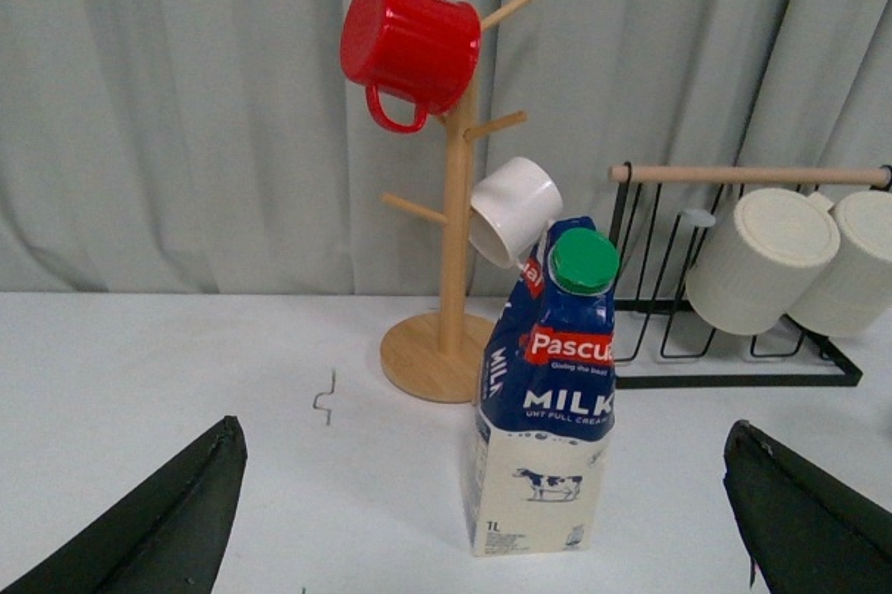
State the up/down offset of the milk at (x=546, y=426) from the gripper's pointing line in the gripper's frame. Measure in m.
0.133 down
Along the approach direction, how far must the gripper still advance to reach the milk at (x=546, y=426) in m? Leave out the unit.
0.147
For alignment with the milk at (x=546, y=426), would you move the gripper left or right?
right
